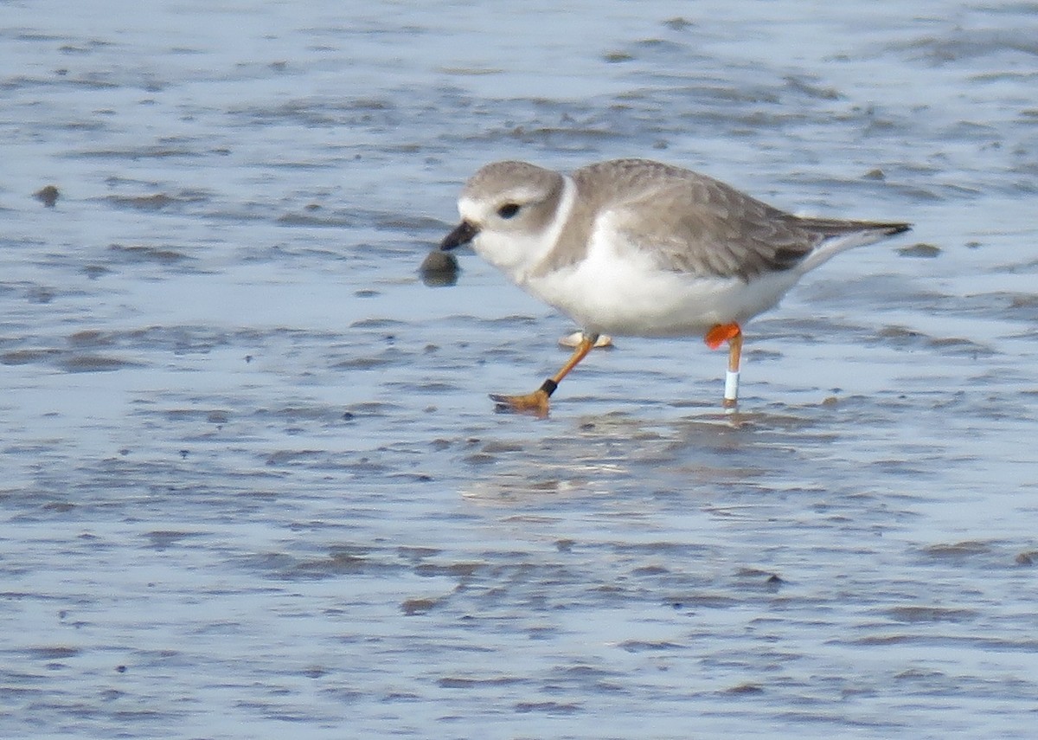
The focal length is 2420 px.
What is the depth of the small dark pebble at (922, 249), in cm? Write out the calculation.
Opposite edges: (897, 250), (941, 251)
True size ≈ 19.1 cm
Apparent size = √((941 − 897)² + (251 − 250)²) = 44 px
Depth = focal length × true size ÷ apparent size = 2420 × 19.1 ÷ 44 = 1050.5 cm
